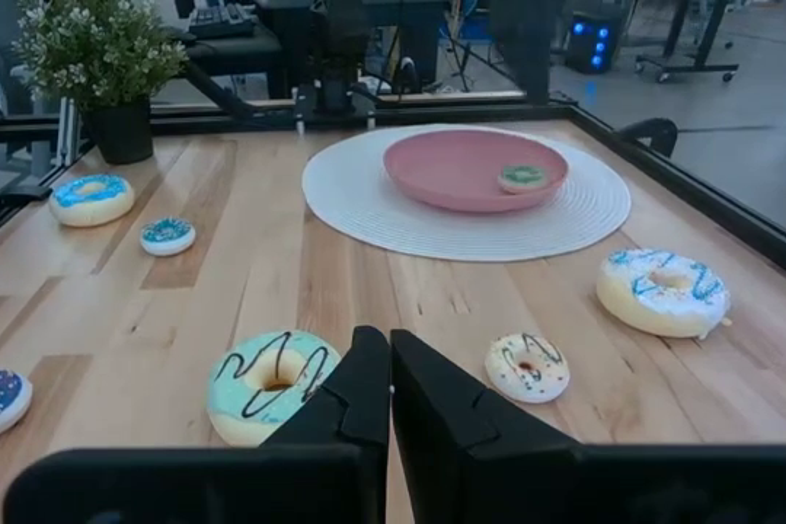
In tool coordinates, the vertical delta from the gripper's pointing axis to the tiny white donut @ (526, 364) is 103 mm down.
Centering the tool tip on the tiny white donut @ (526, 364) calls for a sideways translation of 102 mm to the right.
